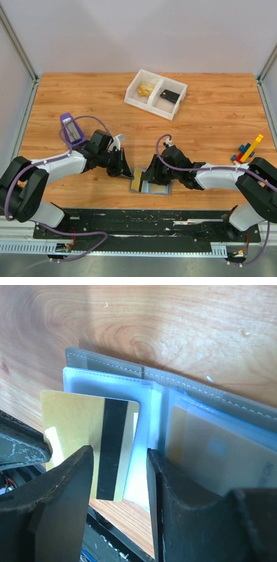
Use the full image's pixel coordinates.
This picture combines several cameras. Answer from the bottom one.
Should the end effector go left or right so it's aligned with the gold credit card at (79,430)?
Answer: left
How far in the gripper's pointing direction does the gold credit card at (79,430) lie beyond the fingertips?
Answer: 0.3 in
